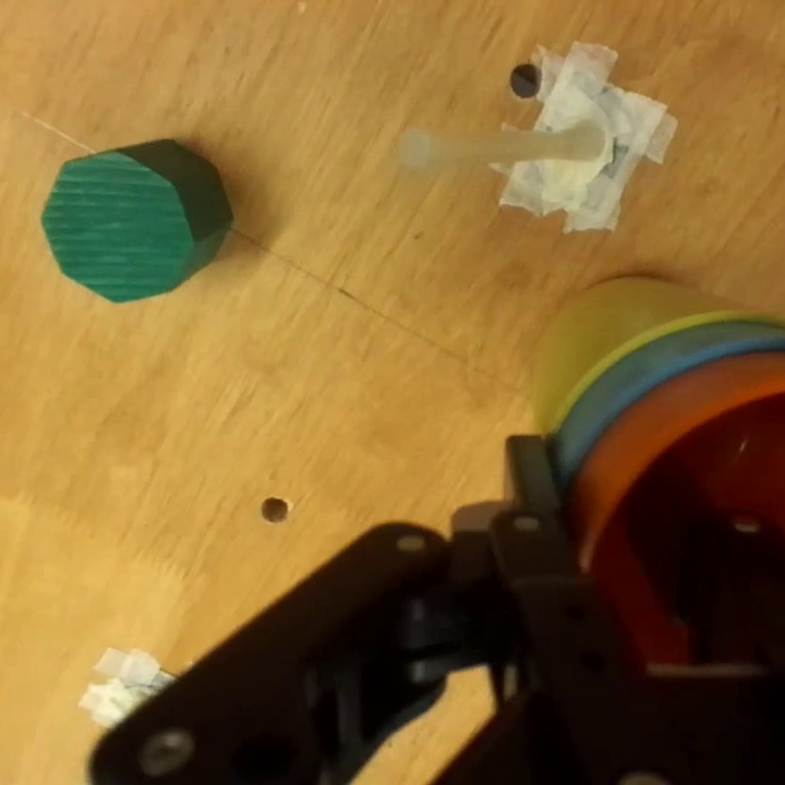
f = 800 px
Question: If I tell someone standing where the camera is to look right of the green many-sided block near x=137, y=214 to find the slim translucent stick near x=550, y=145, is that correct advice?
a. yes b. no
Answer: a

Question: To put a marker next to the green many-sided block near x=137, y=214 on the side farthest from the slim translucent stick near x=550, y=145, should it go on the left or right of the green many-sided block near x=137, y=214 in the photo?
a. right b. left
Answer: b

